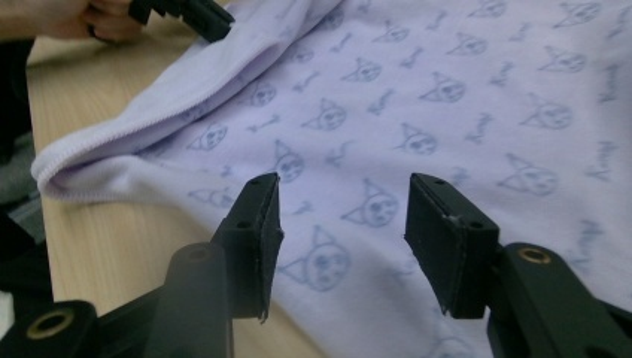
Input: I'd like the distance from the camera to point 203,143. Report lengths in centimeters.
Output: approx. 22.6 centimeters
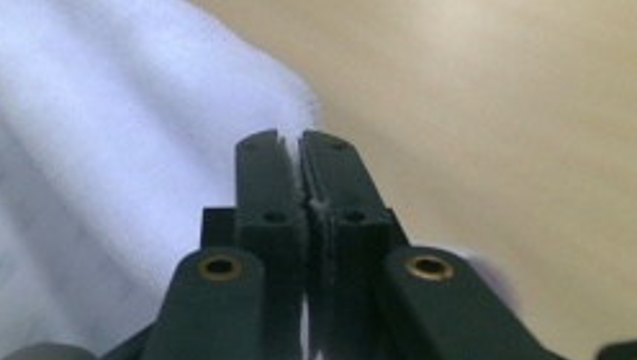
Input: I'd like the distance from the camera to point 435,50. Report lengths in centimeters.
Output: approx. 36.6 centimeters
